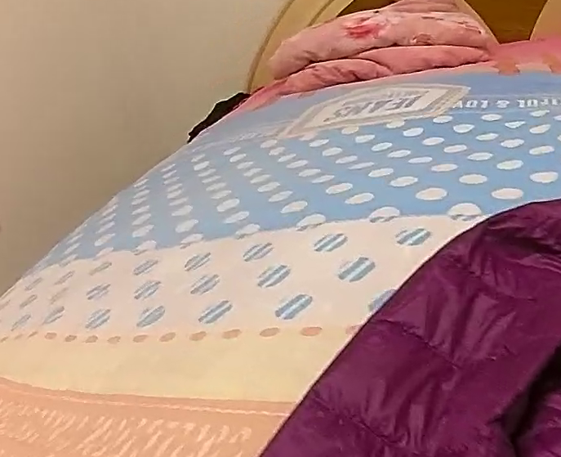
Compute the depth of the spot at [237, 1] in camera coordinates. Round it.
Looks like 72 inches.

Between the spot at [146, 422] and the spot at [130, 165], how far is it? Round it.
They're about 74 inches apart.

How far is the spot at [226, 184] from where the picture was taken? Round it.
The depth is 29 inches.

For the spot at [130, 165] and the spot at [235, 373], which is farther from the camera?
The spot at [130, 165] is farther.

For my depth test, please say which of the spot at [325, 64] and the spot at [126, 330] is the farther object.
Probably the spot at [325, 64].

